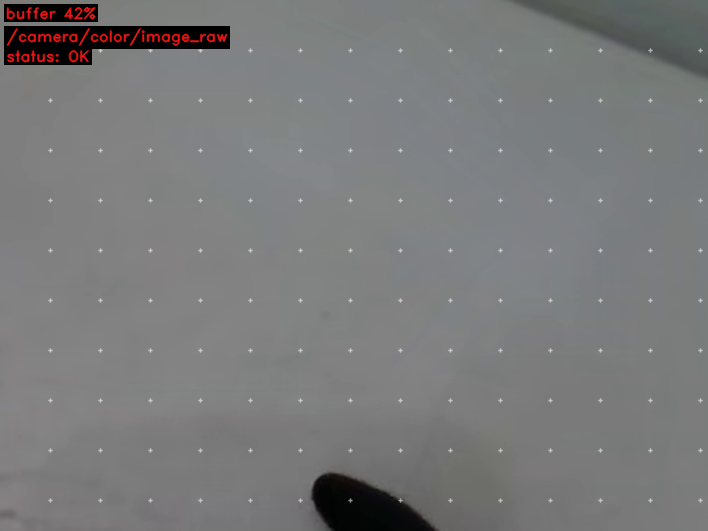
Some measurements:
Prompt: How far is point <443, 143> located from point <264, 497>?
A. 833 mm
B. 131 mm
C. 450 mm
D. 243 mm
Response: B.

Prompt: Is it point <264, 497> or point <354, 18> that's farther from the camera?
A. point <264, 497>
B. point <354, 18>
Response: B.

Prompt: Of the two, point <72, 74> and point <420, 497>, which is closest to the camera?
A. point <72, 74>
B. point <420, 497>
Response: B.

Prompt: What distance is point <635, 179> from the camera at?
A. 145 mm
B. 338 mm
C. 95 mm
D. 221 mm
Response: B.

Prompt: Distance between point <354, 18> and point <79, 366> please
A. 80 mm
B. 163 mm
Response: B.

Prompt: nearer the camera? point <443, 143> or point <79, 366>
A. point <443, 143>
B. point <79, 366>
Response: B.

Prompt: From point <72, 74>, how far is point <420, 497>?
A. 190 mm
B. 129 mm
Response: A.

